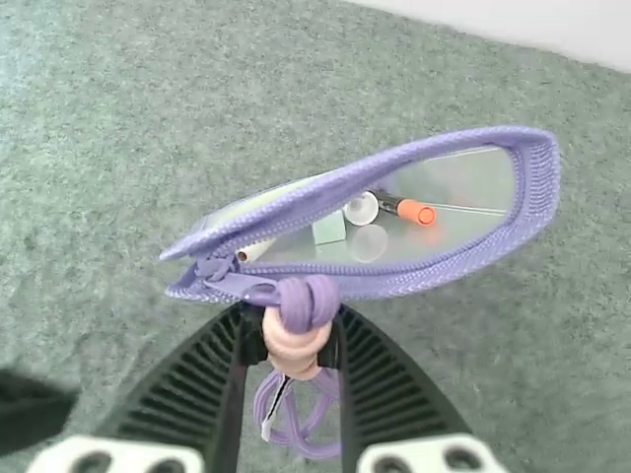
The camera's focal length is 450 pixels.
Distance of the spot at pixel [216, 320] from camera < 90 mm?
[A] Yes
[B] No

B

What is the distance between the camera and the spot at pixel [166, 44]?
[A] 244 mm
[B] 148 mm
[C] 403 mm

C

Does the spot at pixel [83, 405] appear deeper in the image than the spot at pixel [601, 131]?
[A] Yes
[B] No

B

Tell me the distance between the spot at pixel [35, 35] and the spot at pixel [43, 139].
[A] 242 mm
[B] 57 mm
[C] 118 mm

C

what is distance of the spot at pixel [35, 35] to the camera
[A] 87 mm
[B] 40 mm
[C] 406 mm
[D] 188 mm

C

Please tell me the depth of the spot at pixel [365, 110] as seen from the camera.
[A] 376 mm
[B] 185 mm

A

